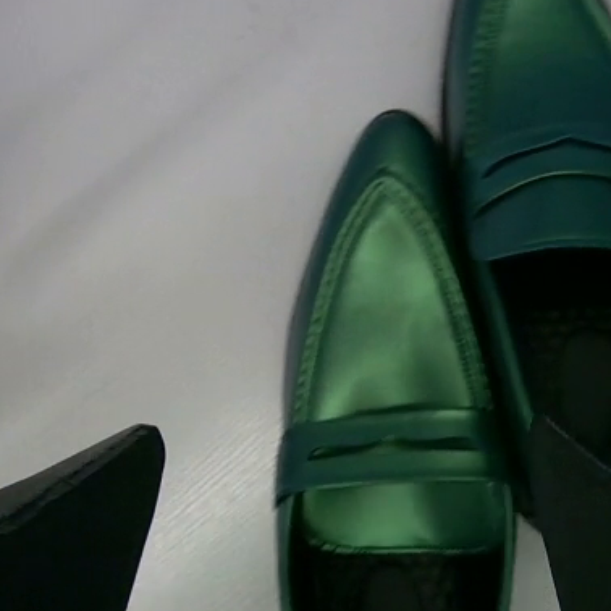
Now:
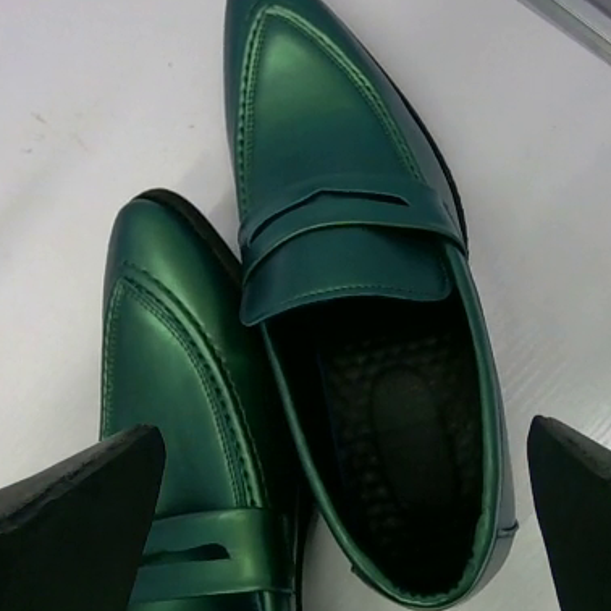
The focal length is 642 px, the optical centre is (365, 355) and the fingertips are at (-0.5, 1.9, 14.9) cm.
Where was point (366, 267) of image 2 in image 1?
[608, 221]
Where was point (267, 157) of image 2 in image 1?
[505, 95]
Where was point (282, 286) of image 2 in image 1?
[520, 228]
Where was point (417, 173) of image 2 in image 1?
out of view
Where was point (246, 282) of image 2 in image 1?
[475, 216]
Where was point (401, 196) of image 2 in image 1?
out of view
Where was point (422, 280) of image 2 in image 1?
out of view
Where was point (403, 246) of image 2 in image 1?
out of view
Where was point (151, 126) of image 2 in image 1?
[362, 40]
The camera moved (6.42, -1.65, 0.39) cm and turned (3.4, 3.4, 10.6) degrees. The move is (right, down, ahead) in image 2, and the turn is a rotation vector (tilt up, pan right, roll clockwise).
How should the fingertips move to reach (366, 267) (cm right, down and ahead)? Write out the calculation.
Match in image 1: (608, 221)
Lens distortion: small
With the camera's turn undone = (608, 221) rotated by (-3.4, -3.4, -10.6) degrees = (539, 225)
Disparity in x = 539 − 366 = 173 px
Pixels from centre = 539 − 365 = 174 px
Depth = (focal length × move right − pixels from centre × move ahead) ÷ disparity = (642 × 6.42 − 174 × 0.39) ÷ 173 = (4121.64 − 67.86) ÷ 173 = 4053.78 ÷ 173 = 23.4 cm
Right of the camera = (x − centre x) × depth ÷ focal length = (366 − 365) × 23.4 ÷ 642 = 0.0 cm
Down from the camera = (y − centre y) × depth ÷ focal length = (267 − 355) × 23.4 ÷ 642 = -3.2 cm
From the fingertips = (right, down, depth) − fingertips = (0.0, -3.2, 23.4) − (-0.5, 1.9, 14.9) = (0.5, -5.1, 8.5) cm
Would the fingertips close on that exact spot? no
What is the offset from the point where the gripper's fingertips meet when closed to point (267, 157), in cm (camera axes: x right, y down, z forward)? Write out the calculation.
Match in image 1: (505, 95)
Lens distortion: small
With the camera's turn undone = (505, 95) rotated by (-3.4, -3.4, -10.6) degrees = (418, 123)
Disparity in x = 418 − 267 = 151 px
Pixels from centre = 418 − 365 = 53 px
Depth = (focal length × move right − pixels from centre × move ahead) ÷ disparity = (642 × 6.42 − 53 × 0.39) ÷ 151 = (4121.64 − 20.67) ÷ 151 = 4100.97 ÷ 151 = 27.2 cm
Right of the camera = (x − centre x) × depth ÷ focal length = (267 − 365) × 27.2 ÷ 642 = -4.2 cm
Down from the camera = (y − centre y) × depth ÷ focal length = (157 − 355) × 27.2 ÷ 642 = -8.4 cm
From the fingertips = (right, down, depth) − fingertips = (-4.2, -8.4, 27.2) − (-0.5, 1.9, 14.9) = (-3.7, -10.3, 12.3) cm
Would the fingertips close on that exact spot? no
